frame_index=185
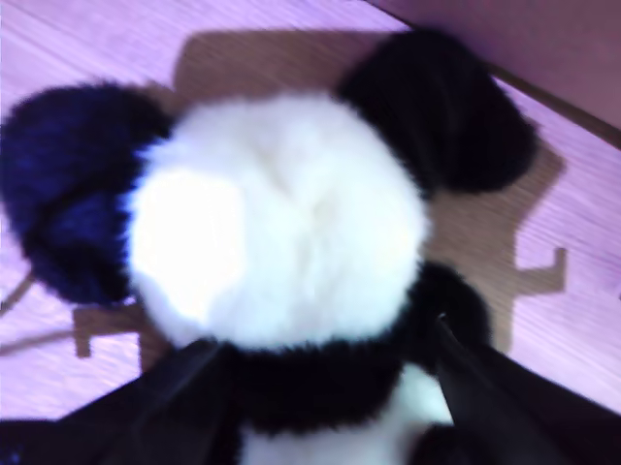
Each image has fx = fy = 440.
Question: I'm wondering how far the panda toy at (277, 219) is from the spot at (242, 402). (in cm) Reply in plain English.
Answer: A straight line from the spot at (242, 402) to the panda toy at (277, 219) would be 5.3cm long.

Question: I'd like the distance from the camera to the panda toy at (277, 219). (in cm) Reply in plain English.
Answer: The camera is separated from the panda toy at (277, 219) by 10.6cm.

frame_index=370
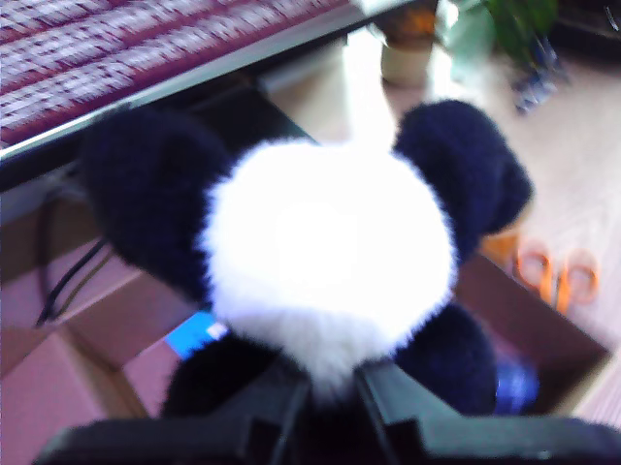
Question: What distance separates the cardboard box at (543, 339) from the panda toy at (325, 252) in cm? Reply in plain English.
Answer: Straight-line distance, the cardboard box at (543, 339) to the panda toy at (325, 252): 19.2cm.

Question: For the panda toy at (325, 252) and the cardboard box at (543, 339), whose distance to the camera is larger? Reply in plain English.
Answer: In this photo, of the panda toy at (325, 252) and the cardboard box at (543, 339), the more distant one is the cardboard box.

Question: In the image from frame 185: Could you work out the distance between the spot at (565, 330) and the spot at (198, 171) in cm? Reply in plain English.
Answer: The direct distance between the spot at (565, 330) and the spot at (198, 171) works out to 17.3cm.

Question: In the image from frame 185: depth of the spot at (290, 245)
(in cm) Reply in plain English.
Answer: The picture puts the spot at (290, 245) at a depth of 10.8cm.

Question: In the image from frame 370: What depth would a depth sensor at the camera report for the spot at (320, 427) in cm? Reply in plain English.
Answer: The spot at (320, 427) sits 10.8cm from the camera.

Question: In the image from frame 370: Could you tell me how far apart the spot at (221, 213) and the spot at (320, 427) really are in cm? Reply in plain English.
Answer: Straight-line distance, the spot at (221, 213) to the spot at (320, 427): 6.1cm.

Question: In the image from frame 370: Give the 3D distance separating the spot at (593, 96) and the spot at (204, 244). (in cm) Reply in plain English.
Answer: The real-world distance between the spot at (593, 96) and the spot at (204, 244) is approximately 48.9cm.

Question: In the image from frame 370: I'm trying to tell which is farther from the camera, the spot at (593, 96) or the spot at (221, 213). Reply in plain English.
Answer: Between the spot at (593, 96) and the spot at (221, 213), the greater distance from the camera belongs to the spot at (593, 96).

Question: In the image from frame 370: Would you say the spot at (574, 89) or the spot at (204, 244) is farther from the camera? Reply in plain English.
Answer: When the spot at (574, 89) and the spot at (204, 244) are compared by camera distance, the farther is the spot at (574, 89).

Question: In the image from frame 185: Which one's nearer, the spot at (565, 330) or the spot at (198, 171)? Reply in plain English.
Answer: Between the spot at (198, 171) and the spot at (565, 330), the nearer to the camera turns out to be the spot at (198, 171).

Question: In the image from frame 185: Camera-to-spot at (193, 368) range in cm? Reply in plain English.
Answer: The picture puts the spot at (193, 368) at a depth of 10.1cm.

